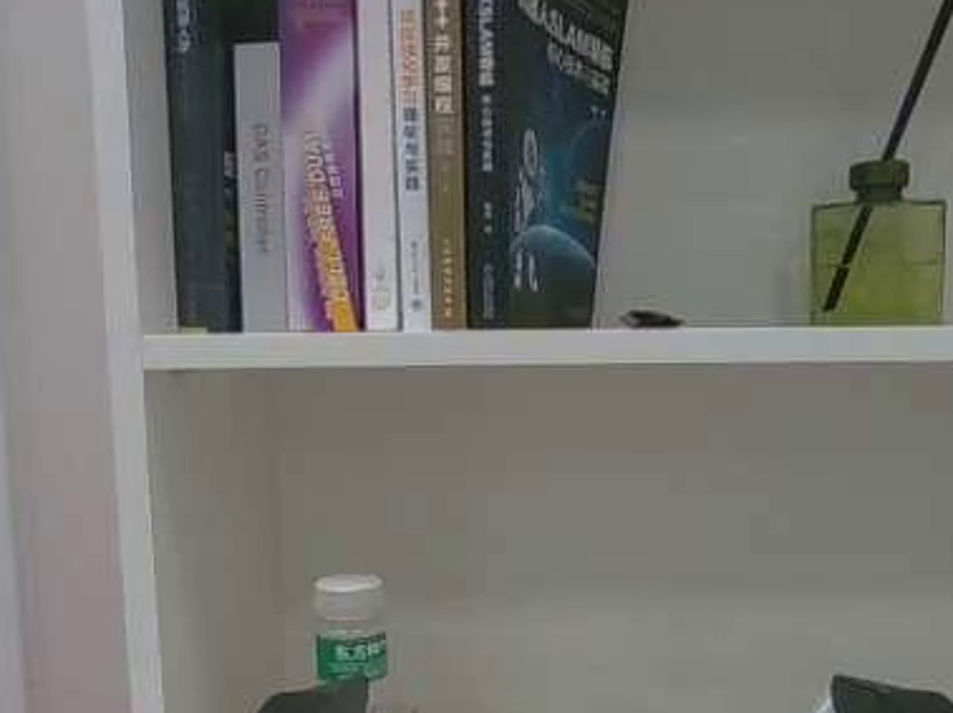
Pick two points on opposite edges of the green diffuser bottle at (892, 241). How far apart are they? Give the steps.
Actual size ≈ 8.7 cm
Opposite edges: (813, 241), (944, 241)
Size in the image = 944 - 813 = 131 px
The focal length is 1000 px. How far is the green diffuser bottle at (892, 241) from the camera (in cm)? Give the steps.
Distance from the camera = focal length * actual size / size in the image = 1000 * 8.7 / 131 = 66.4 cm
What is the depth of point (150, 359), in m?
0.522
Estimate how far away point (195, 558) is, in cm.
59.7
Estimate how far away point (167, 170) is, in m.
0.562
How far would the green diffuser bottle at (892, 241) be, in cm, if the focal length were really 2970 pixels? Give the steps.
Distance from the camera = focal length * actual size / size in the image = 2970 * 8.7 / 131 = 197.2 cm
